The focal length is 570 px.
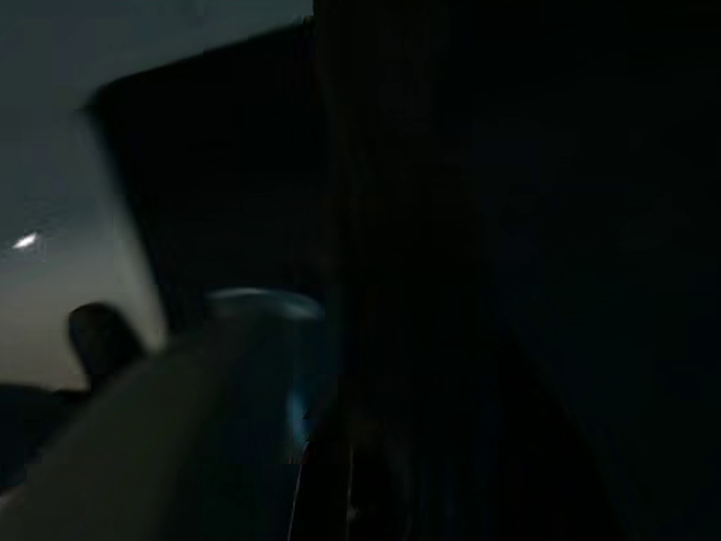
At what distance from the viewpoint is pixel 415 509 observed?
6.1 cm

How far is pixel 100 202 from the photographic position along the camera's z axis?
25.35 inches

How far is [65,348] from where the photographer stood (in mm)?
649

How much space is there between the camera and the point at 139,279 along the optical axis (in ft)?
2.102

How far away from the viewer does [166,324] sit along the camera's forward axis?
64.5cm

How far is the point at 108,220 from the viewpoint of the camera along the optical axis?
2.106 feet

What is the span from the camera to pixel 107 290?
64.1 centimetres
